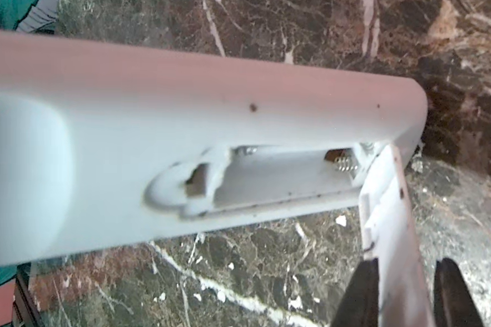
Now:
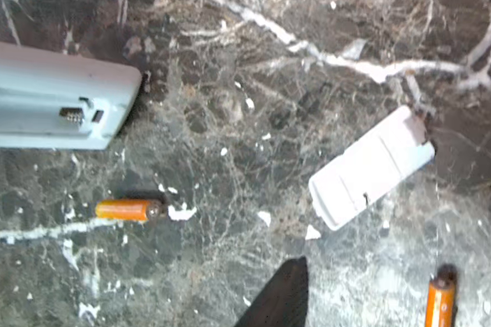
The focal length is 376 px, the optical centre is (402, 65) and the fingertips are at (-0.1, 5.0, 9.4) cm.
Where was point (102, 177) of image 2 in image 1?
[341, 272]
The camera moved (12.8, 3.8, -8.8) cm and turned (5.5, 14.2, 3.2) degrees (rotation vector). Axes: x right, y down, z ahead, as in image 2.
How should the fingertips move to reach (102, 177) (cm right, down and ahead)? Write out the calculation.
In image 1: (341, 272)
Lens distortion: small
Without the rotation = (341, 272) rotated by (-5.5, -14.2, -3.2) degrees = (247, 346)
Disparity in y = 346 - 177 = 169 px
Pixels from centre = 346 - 65 = 281 px
Depth = (focal length · move down - pixels from centre · move ahead) / disparity = (376 · 3.8 - 281 · (-8.8)) / 169 = (1428.8 - (-2472.8)) / 169 = 3901.6 / 169 = 23.1 cm
Right of the camera ≈ -18.6 cm
Down from the camera ≈ 6.4 cm
Offset = (right, down, depth) - fingertips = (-18.6, 6.4, 23.1) - (-0.1, 5.0, 9.4) = (-18.5, 1.4, 13.7) cm
Would closing now pinch that exact spot? no
